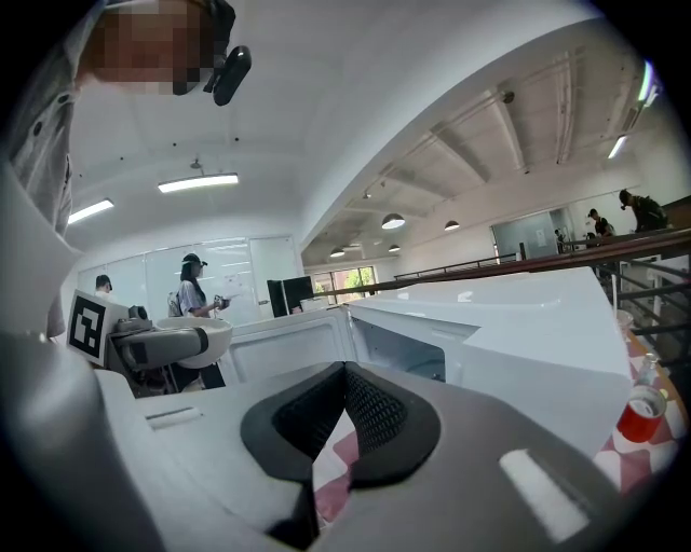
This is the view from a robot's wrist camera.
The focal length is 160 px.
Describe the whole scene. A gripper with black textured fingers is in front of an open white appliance, with a pink-and-white checked surface below and a container of red contents to the right. Another gripper device with a black-and-white square marker is on the left, near a person whose face is blurred. Behind them is a large white room with ceiling lights, a railing and several people wearing dark caps or clothes.
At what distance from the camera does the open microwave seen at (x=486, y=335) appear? 0.09 metres
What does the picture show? A fisheye view past a gripper with black textured fingers shows an open white appliance in a large room with several people.
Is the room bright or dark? Bright
